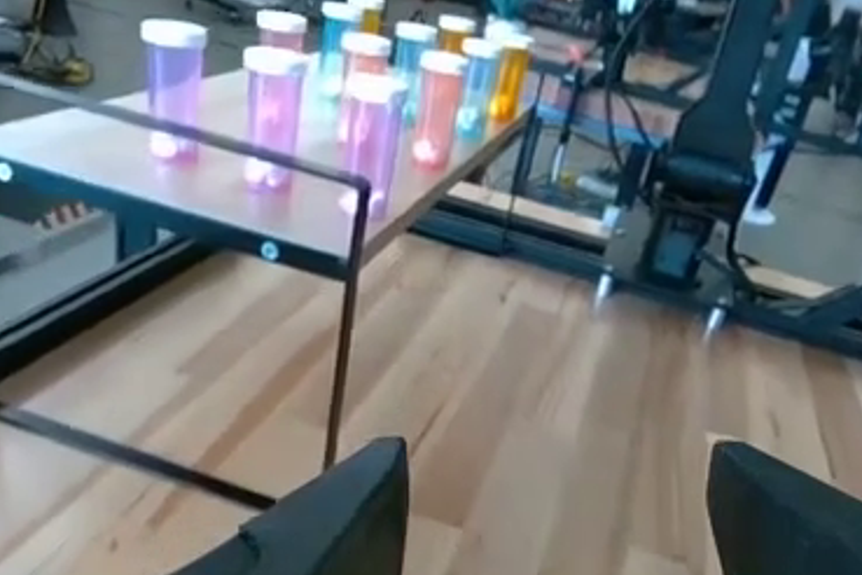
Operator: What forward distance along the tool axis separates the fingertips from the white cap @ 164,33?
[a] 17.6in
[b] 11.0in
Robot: b
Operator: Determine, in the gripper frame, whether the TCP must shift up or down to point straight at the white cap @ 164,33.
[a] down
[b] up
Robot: b
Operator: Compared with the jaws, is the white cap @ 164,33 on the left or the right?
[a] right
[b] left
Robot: b
